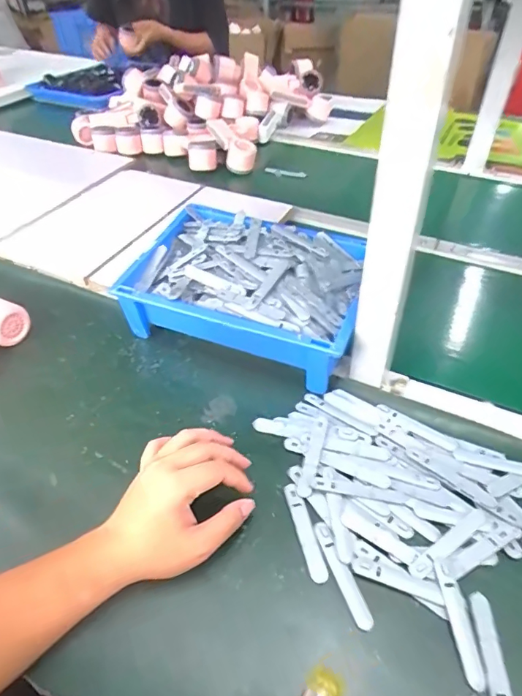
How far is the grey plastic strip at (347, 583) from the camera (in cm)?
41.3
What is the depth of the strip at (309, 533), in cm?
44.0
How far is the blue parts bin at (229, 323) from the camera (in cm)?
63.1
